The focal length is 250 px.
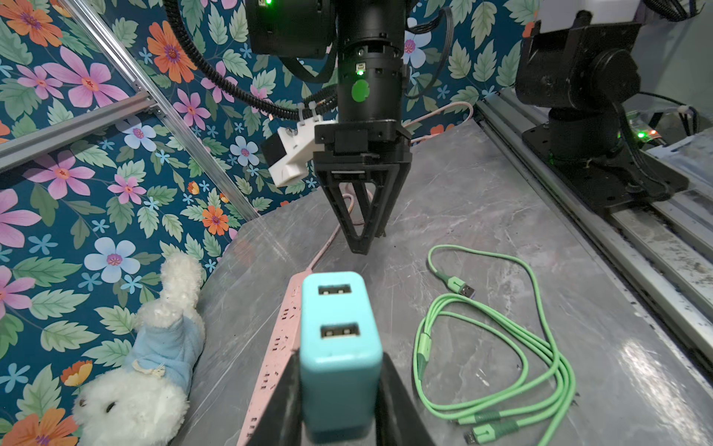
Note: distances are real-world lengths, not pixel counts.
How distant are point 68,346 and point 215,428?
316mm

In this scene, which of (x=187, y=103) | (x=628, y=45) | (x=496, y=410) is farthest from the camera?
(x=187, y=103)

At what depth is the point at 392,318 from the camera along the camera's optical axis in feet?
1.017

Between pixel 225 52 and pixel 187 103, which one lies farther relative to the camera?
pixel 187 103

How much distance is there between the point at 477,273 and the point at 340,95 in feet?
0.786

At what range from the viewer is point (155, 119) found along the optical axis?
0.656m

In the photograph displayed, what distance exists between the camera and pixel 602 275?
9.07 inches

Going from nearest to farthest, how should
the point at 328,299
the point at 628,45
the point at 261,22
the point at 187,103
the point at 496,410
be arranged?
the point at 328,299 < the point at 261,22 < the point at 496,410 < the point at 628,45 < the point at 187,103

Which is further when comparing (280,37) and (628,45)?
(628,45)

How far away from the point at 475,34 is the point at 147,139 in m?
0.795

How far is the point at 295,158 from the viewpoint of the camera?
0.820 feet

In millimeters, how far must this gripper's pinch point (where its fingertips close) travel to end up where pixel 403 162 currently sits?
162

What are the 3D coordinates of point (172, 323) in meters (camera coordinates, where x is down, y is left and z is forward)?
(0.130, 0.242, 0.349)

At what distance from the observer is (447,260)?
329 mm

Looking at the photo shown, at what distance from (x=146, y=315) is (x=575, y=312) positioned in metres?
0.492

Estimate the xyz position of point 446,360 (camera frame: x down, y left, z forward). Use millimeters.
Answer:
(126, -100, 246)

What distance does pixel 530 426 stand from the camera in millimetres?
185

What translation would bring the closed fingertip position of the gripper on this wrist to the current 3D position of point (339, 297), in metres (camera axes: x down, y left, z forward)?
(-0.022, 0.002, 0.007)

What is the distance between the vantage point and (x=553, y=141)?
0.318 m

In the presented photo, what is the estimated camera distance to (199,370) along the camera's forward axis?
1.362 ft

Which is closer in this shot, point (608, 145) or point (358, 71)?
point (358, 71)

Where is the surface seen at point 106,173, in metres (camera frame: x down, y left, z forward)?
(-0.101, 0.509, 0.529)

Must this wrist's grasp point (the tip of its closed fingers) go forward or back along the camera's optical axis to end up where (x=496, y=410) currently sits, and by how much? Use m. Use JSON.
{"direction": "forward", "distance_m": 0.104}

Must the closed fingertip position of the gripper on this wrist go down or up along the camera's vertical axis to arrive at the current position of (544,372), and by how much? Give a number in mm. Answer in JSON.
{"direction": "down", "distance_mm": 61}

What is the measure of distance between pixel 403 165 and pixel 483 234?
0.590ft

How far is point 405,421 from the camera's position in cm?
6.3

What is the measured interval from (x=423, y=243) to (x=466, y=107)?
0.409 meters
